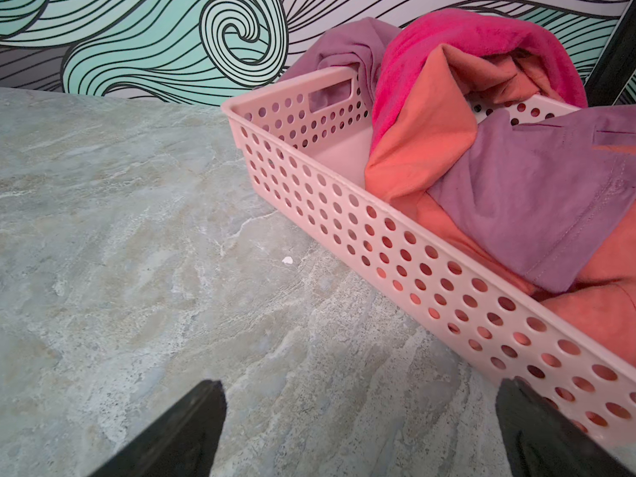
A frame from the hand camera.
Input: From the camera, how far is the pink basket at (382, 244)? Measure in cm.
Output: approx. 17.8 centimetres
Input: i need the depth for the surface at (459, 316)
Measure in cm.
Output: approx. 16.4 centimetres
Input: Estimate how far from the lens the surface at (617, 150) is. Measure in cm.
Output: approx. 19.4 centimetres
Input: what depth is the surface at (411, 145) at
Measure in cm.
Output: approx. 23.0 centimetres
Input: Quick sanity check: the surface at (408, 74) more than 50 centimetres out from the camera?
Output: no
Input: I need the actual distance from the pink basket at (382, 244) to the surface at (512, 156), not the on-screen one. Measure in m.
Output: approx. 0.133 metres
